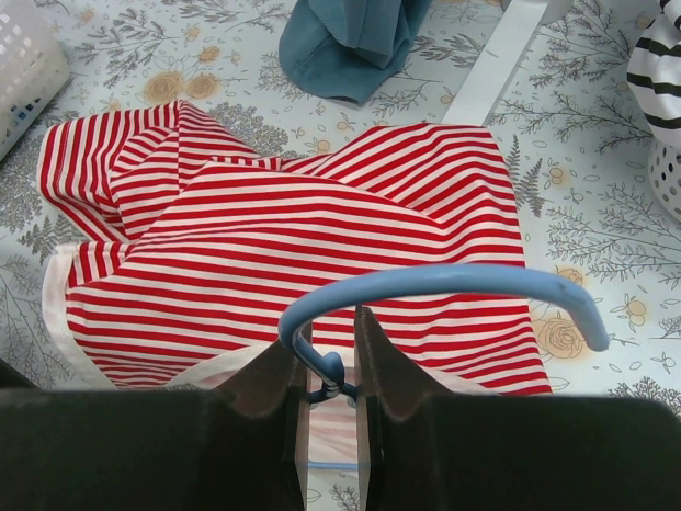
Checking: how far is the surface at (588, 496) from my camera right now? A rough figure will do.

About 1 in.

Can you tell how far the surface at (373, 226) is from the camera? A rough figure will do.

About 11 in.

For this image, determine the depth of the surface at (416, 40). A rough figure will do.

About 15 in.

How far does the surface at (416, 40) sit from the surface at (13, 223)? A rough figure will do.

About 16 in.

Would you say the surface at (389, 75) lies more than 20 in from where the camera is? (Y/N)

N.

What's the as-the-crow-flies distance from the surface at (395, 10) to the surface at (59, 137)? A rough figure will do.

About 11 in.

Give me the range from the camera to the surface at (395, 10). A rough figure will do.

About 13 in.

